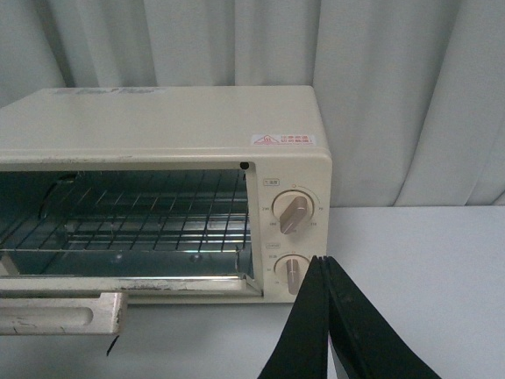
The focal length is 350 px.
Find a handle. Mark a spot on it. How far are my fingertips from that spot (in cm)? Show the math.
Where the fingertips would meet: pixel (308, 263), depth ≈ 10.0 cm
Handle: pixel (33, 316), depth ≈ 22.1 cm
Forward = object depth - fingertip depth = 22.1 - 10.0 = 12.1 cm
Right of the fingertips ≈ -16.6 cm
Down from the fingertips ≈ 6.1 cm
Straight-line distance = √(forward² + right² + down²) = √(12.1² + (-16.6)² + 6.1²) = 21.4 cm
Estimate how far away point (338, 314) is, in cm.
7.5
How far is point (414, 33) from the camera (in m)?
0.419
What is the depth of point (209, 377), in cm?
33.4
